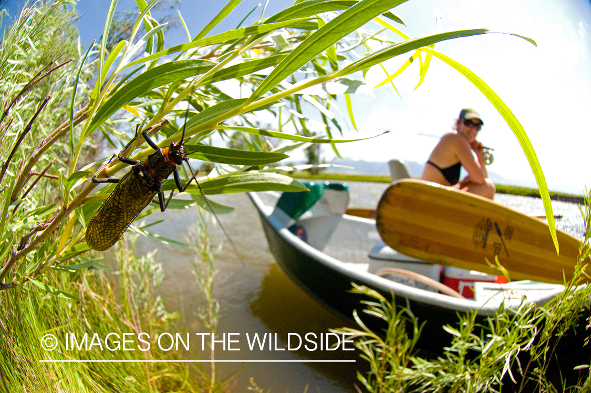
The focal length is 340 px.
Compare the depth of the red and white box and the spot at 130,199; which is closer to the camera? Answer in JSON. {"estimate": "spot at 130,199"}
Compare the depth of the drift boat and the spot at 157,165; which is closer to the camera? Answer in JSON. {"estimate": "spot at 157,165"}
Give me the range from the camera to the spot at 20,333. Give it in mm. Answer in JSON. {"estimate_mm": 978}
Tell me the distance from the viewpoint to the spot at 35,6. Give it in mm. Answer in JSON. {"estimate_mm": 957}
